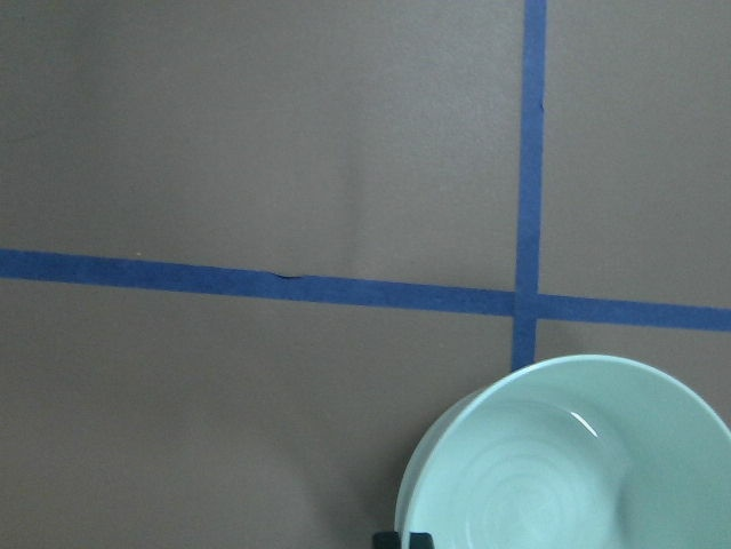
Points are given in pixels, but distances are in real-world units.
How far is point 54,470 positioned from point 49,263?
71 mm

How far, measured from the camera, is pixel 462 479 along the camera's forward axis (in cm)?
20.1

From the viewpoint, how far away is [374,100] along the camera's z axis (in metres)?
0.21

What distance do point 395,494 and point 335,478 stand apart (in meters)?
0.02

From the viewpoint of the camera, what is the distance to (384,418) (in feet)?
0.65

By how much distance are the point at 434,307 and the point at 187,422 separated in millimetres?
99

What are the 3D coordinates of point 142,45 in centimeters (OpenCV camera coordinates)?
(-8.1, -8.4, 19.3)

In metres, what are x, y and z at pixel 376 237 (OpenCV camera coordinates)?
(0.004, -0.015, 0.202)

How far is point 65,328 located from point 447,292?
138 mm

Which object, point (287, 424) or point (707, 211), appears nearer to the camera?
point (287, 424)

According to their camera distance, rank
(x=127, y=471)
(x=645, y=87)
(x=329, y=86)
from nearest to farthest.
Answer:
(x=127, y=471) < (x=329, y=86) < (x=645, y=87)

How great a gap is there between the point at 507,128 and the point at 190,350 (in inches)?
5.89

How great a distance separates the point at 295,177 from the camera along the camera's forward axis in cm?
19.9

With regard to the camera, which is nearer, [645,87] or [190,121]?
[190,121]

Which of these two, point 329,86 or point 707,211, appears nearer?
point 329,86

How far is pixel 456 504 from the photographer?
20.1cm

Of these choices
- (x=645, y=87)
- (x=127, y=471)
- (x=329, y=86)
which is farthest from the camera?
(x=645, y=87)

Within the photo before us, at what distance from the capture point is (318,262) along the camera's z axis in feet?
0.65

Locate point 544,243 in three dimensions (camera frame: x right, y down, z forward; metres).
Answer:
(0.072, -0.014, 0.214)

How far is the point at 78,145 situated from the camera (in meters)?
0.19

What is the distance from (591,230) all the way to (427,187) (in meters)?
0.07

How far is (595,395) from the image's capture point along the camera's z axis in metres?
0.20

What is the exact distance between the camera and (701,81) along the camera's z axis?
0.756ft
